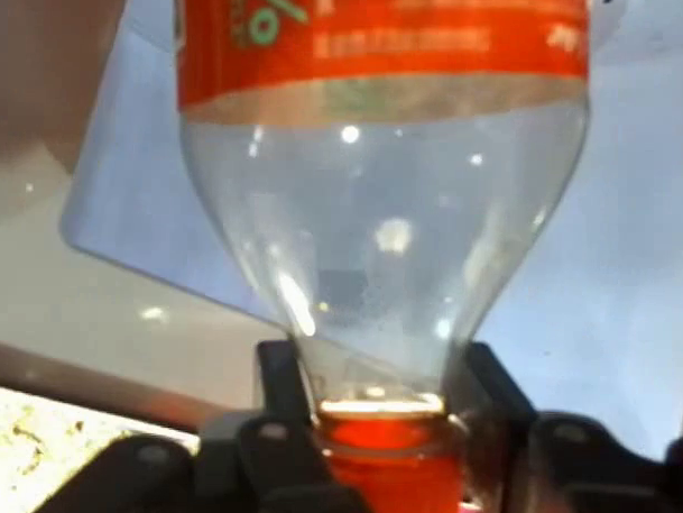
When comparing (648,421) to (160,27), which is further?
(160,27)

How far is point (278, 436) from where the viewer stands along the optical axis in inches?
4.88

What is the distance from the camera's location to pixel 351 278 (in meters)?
0.139

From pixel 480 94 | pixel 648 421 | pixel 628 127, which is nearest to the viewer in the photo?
pixel 480 94

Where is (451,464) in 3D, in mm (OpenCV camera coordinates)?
(19, 37, 149)

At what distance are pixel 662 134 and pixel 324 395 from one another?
322 millimetres

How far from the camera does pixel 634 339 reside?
41.1 cm

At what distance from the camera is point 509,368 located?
0.446 meters

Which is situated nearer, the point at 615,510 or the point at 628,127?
the point at 615,510

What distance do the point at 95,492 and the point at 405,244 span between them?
62mm

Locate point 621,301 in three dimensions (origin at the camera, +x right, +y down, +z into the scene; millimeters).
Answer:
(133, 23, 419)

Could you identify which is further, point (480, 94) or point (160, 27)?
point (160, 27)

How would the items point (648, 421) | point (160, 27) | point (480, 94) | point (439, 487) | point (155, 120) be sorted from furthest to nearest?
1. point (155, 120)
2. point (160, 27)
3. point (648, 421)
4. point (439, 487)
5. point (480, 94)

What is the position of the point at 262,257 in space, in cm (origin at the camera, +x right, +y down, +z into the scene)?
(-1.4, 0.0, 14.3)

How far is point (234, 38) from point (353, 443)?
7.3cm

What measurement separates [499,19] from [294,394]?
68mm

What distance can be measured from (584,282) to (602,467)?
0.322 m

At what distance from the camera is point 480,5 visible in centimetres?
12.1

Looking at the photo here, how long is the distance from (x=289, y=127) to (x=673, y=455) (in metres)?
0.075

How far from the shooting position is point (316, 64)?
4.80 inches

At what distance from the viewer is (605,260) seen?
0.429m

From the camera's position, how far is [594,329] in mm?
424

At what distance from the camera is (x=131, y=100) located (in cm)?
53.4
